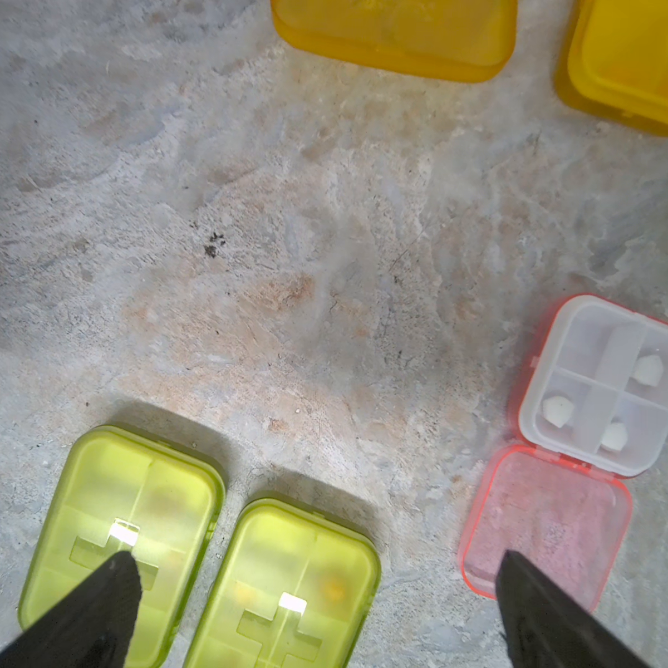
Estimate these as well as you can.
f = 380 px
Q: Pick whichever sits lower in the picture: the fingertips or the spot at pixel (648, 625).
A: the spot at pixel (648, 625)
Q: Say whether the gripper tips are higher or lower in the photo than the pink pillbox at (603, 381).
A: lower
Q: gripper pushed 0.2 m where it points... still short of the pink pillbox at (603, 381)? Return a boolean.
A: false
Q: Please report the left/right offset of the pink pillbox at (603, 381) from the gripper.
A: right 0.141 m
